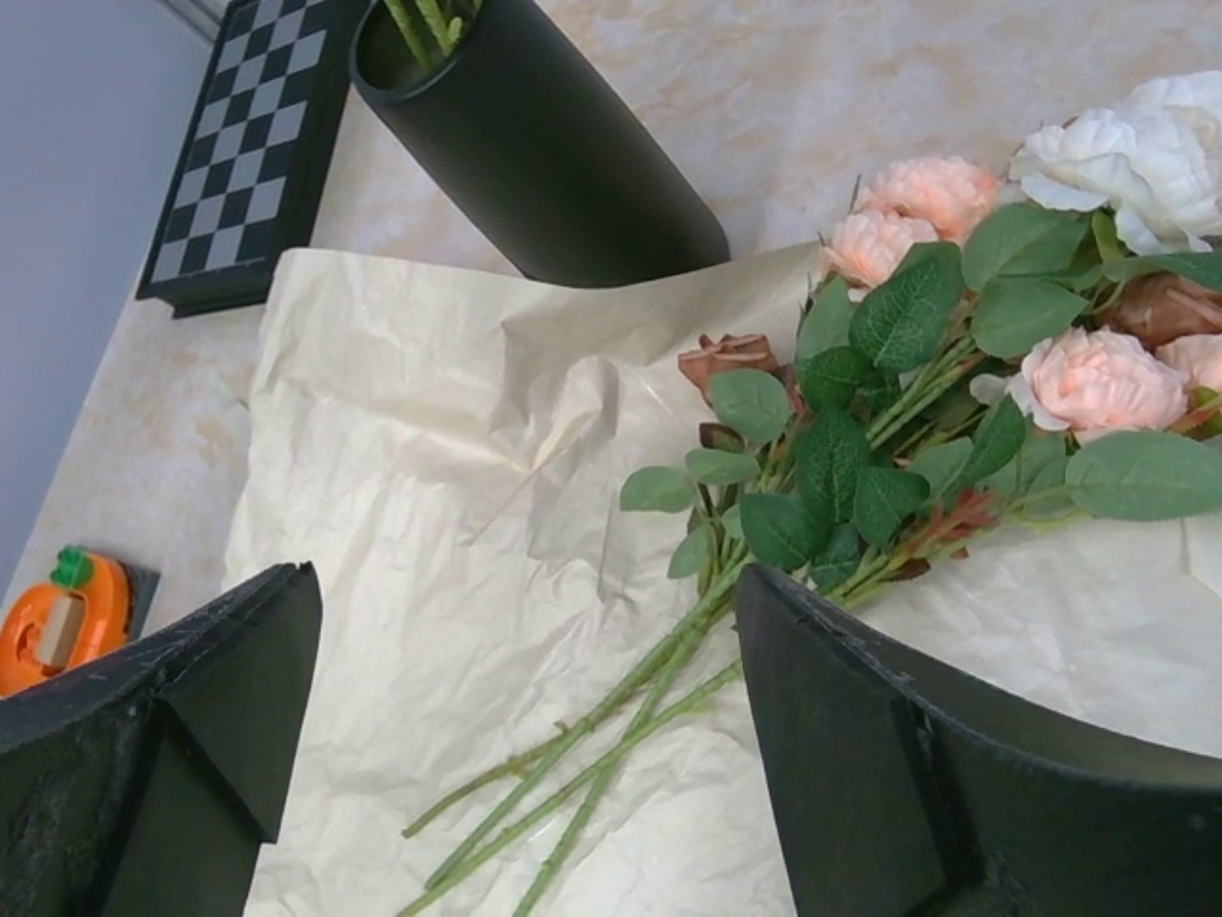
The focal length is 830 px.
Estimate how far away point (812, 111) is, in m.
0.460
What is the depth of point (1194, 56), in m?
0.366
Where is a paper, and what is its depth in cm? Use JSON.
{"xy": [466, 396], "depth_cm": 45.6}
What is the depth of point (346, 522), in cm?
51.4
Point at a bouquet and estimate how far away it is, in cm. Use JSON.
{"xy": [1028, 383], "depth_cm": 30.3}
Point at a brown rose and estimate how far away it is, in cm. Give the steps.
Location: (741, 352)
Opposite edges: (687, 377), (767, 342)
Span in pixels = √((767 - 687)² + (377 - 342)²) = 87 px
True span ≈ 4.2 cm
Depth = focal length · true span / span in pixels = 830 · 4.2 / 87 = 40.1 cm
